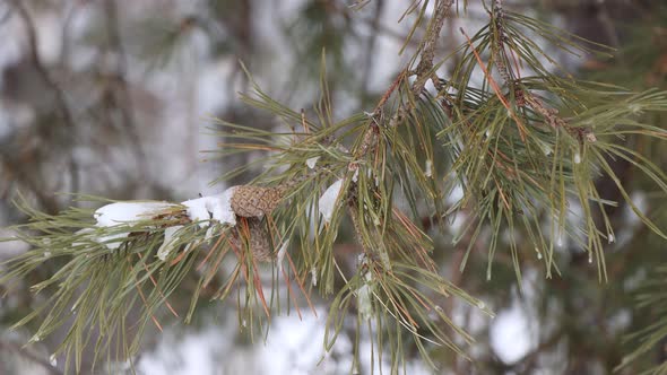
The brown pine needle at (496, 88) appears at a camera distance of 25.9in.
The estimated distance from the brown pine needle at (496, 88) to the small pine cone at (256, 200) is 7.4in.
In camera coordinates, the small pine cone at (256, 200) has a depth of 26.1in.
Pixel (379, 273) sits 26.3in from the camera.
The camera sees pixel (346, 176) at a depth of 26.6in.
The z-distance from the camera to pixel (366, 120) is 28.2in.
